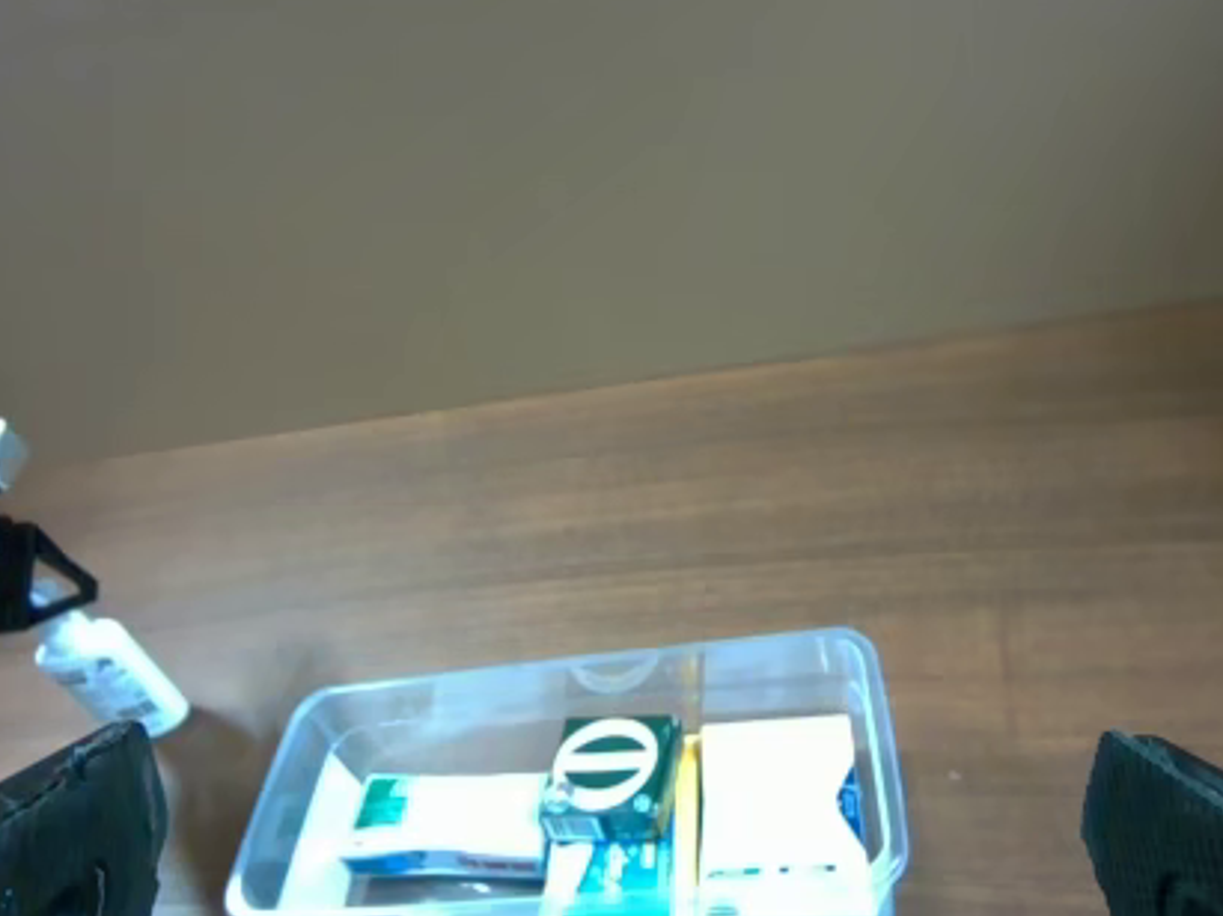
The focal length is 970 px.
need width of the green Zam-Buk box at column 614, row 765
Just about 6.6 cm.
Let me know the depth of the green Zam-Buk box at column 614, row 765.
The depth is 49.5 cm.
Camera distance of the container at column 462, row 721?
Somewhere near 54.0 cm.
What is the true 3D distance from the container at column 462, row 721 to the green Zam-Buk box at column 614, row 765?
~9.8 cm
